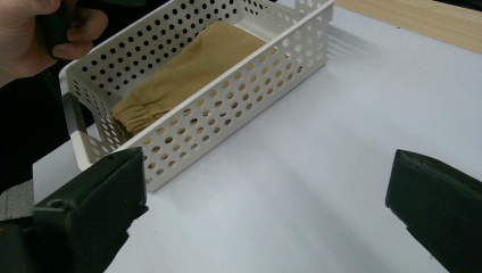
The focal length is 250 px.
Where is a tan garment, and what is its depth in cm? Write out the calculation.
Position in the image: (223, 44)
Endpoints: (117, 119), (242, 30)
Size in pixels = sqrt((242 - 117)**2 + (119 - 30)**2) = 153 px
Real size ~ 21.1 cm
Depth = focal length * real size / size in pixels = 250 * 21.1 / 153 = 34.5 cm
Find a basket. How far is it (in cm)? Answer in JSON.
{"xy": [99, 77], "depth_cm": 35.2}
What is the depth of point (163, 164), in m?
0.257
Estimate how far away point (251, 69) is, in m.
0.244
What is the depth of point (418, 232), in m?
0.075
